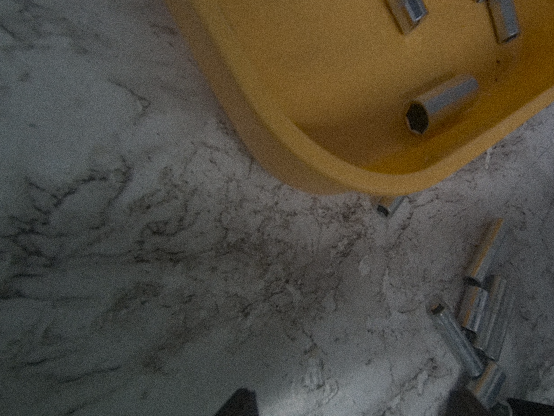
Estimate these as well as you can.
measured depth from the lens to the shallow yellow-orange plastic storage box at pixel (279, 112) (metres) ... 0.08
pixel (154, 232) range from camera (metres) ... 0.13
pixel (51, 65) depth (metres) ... 0.13
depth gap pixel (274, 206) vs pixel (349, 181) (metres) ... 0.06
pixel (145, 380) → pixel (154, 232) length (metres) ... 0.05
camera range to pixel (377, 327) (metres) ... 0.15
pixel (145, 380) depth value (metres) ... 0.12
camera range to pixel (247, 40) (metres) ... 0.14
